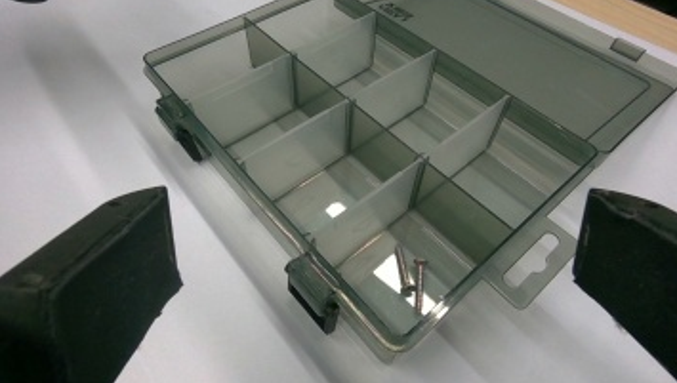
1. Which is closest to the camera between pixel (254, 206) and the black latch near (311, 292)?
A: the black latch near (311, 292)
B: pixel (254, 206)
A
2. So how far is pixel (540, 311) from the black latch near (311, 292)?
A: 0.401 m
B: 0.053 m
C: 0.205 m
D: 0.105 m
D
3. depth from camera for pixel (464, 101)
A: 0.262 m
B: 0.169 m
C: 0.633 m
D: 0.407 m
A
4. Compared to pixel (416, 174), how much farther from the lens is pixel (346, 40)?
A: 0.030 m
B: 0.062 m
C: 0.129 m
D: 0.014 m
B
